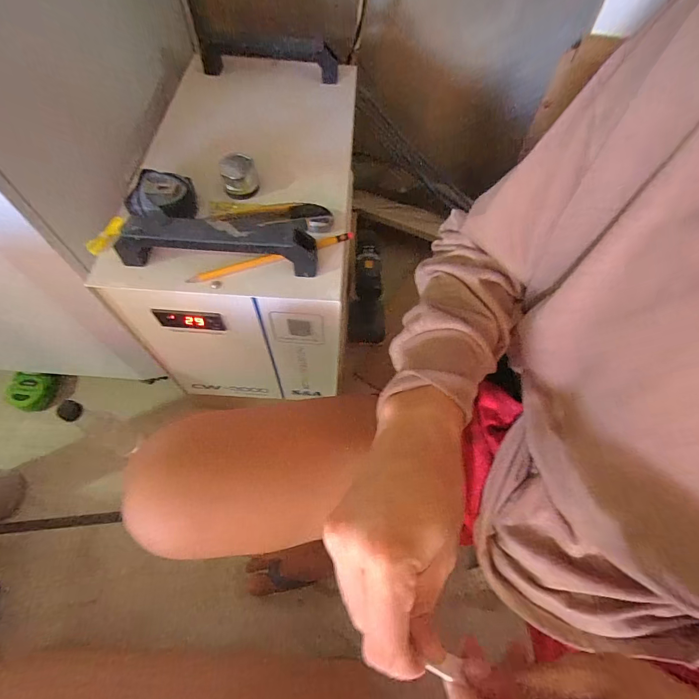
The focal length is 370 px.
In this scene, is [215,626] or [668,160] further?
[215,626]

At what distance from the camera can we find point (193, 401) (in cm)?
77.4

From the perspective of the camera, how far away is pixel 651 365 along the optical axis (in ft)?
0.711

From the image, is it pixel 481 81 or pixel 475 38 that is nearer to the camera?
pixel 475 38

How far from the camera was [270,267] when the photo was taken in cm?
40.0

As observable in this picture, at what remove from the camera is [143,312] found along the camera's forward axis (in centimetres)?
42.9

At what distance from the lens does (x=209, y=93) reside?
1.863 feet

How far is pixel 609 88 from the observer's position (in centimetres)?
21.6

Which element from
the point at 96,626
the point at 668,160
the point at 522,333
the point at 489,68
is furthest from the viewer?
the point at 489,68

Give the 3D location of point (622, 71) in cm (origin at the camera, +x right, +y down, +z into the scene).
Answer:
(15.1, -15.3, 20.8)

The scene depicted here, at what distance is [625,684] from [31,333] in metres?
0.774

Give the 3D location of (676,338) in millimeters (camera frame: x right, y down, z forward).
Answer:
(176, -6, 202)

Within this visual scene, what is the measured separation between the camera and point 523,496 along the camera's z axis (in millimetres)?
364

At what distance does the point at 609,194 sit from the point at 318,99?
51.5cm

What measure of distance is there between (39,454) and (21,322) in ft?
1.093

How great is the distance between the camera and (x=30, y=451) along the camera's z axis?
74.3 centimetres

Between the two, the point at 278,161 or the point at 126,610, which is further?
the point at 126,610

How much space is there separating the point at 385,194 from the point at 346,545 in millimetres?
923

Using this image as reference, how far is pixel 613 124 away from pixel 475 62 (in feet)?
2.655

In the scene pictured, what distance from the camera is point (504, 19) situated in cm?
76.2

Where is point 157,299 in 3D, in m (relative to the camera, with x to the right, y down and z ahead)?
(-0.207, -0.054, 0.401)

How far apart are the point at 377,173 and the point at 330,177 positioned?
1.719 ft

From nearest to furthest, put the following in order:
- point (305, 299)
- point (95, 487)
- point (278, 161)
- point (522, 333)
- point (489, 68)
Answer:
point (522, 333)
point (305, 299)
point (278, 161)
point (95, 487)
point (489, 68)
